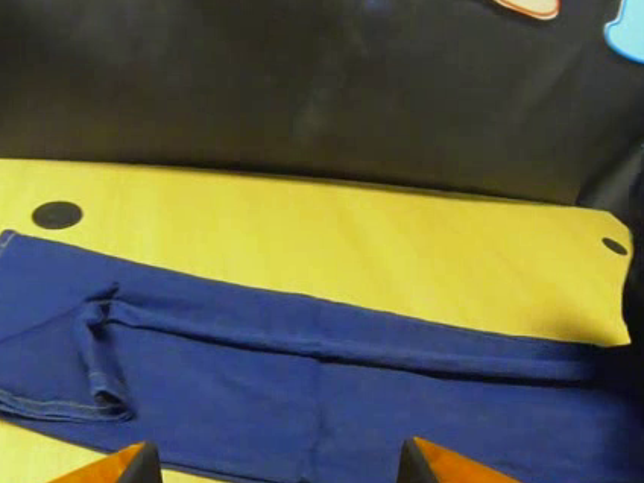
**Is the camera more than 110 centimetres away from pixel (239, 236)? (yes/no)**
no

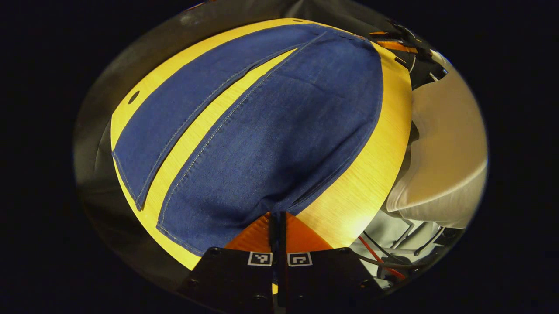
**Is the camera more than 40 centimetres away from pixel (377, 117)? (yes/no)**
no

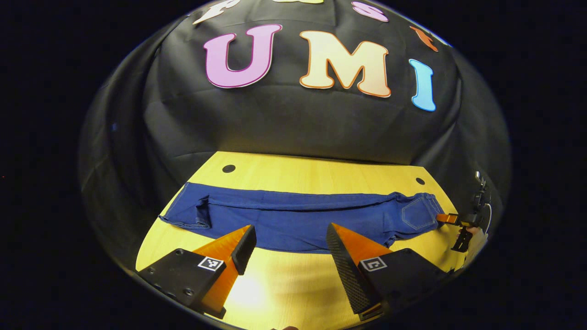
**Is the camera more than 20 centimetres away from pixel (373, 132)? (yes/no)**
yes

